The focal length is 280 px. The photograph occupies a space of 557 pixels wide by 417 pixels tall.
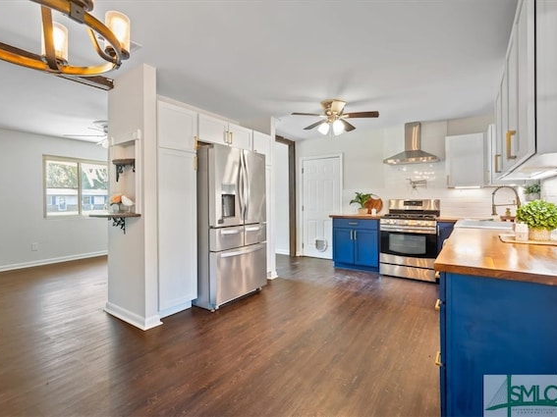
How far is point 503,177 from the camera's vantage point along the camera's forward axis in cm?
240

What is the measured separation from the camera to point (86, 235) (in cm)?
589

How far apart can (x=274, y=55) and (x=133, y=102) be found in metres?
1.43

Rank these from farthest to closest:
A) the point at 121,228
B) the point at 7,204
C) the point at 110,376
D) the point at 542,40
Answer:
the point at 7,204 → the point at 121,228 → the point at 110,376 → the point at 542,40

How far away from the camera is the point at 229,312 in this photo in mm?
3010

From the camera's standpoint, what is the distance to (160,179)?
9.13ft

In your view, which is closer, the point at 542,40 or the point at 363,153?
the point at 542,40

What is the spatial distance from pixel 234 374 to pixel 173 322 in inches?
43.5

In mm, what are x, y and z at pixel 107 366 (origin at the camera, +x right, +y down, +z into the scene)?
(-1242, 1146, 1999)

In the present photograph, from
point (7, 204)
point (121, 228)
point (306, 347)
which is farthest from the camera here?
point (7, 204)

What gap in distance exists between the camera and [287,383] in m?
1.84

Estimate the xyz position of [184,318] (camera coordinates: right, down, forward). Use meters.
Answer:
(-0.97, 1.13, 2.85)

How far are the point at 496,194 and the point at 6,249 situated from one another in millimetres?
8010

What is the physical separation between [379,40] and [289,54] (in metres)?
0.75

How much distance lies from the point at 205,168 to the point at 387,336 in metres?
2.44

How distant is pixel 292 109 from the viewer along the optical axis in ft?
13.0

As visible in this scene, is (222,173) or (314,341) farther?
(222,173)

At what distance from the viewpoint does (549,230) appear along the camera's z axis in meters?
1.85

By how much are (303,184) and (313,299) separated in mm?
3080

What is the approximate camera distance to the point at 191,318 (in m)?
2.85

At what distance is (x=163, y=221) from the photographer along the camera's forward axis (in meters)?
2.81

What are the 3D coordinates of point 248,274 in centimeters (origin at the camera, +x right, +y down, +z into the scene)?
(-38, 81, 345)
